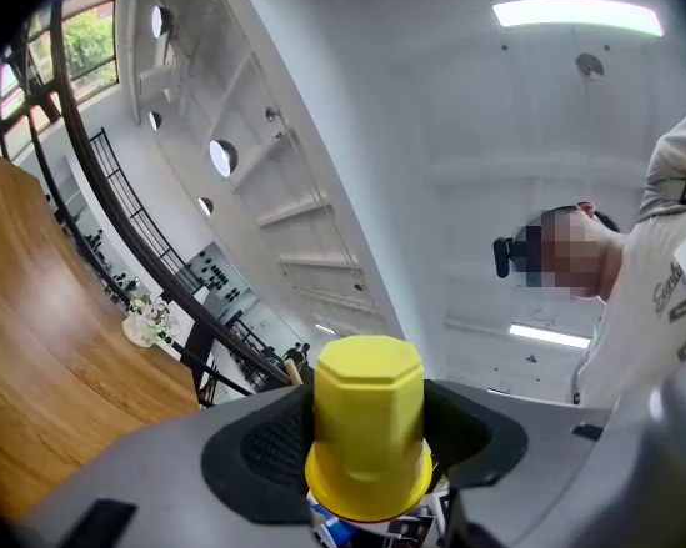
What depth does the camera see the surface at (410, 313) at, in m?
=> Roughly 2.304 metres from the viewpoint.
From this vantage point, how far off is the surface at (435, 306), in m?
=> Depth: 2.993 metres.
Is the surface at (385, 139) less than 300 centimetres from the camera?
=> Yes.
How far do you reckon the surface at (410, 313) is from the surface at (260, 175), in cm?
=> Somewhere around 481.8 centimetres.
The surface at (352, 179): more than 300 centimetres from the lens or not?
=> No.
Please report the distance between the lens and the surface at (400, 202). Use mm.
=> About 1919 millimetres from the camera.
